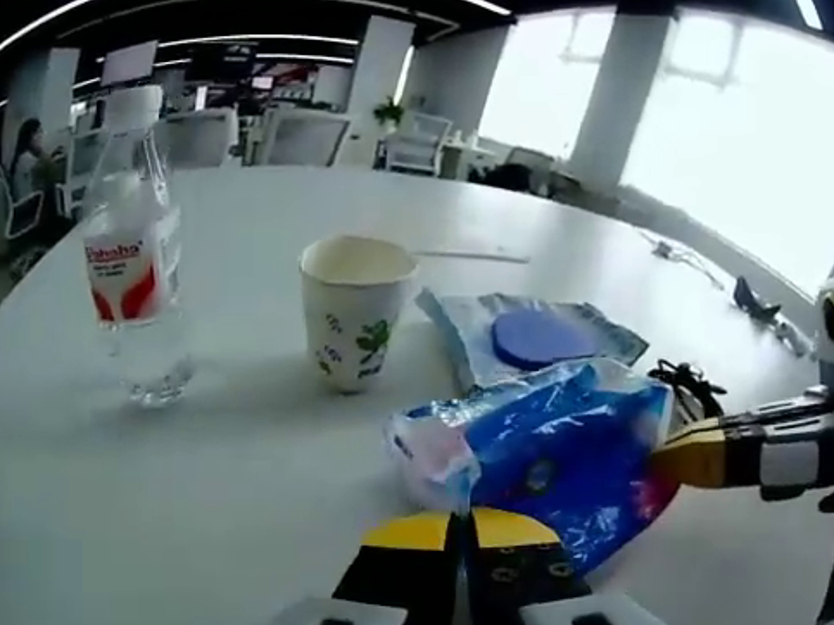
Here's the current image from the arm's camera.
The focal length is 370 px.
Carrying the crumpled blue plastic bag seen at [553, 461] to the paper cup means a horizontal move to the left in the frame.
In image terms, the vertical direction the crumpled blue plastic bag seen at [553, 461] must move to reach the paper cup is up.
